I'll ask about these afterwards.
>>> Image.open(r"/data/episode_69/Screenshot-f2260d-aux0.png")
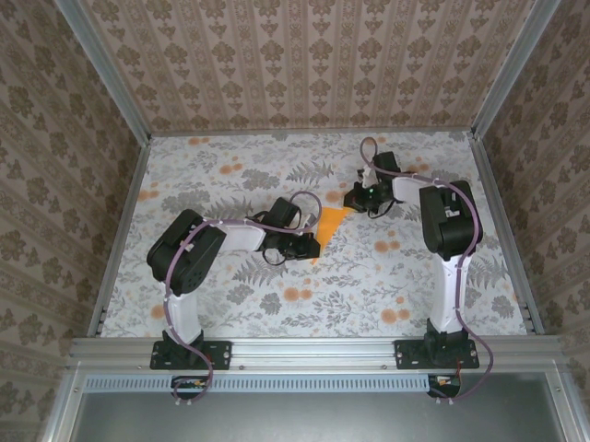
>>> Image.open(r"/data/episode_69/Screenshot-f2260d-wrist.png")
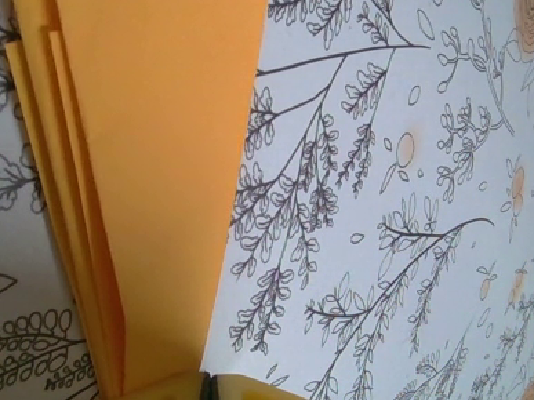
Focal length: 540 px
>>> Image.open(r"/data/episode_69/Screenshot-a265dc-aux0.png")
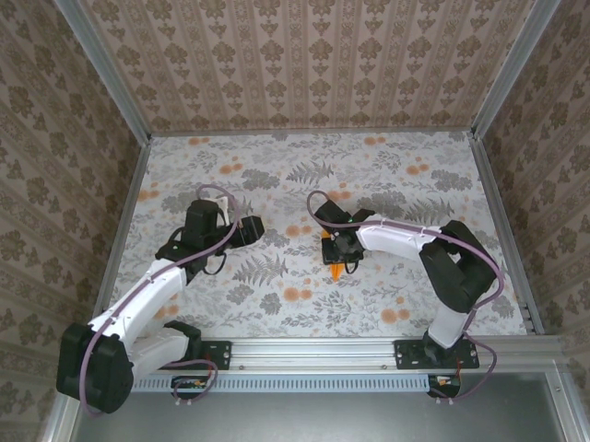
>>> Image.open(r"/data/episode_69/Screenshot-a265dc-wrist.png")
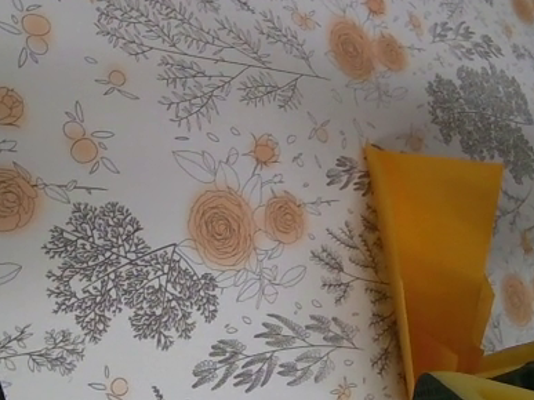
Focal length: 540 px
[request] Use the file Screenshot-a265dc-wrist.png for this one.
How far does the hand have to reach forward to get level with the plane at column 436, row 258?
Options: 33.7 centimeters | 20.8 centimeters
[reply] 20.8 centimeters
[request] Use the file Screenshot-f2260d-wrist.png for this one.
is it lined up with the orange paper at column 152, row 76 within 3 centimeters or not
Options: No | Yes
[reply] No
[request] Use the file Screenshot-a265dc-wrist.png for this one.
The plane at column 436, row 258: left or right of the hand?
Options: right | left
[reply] right
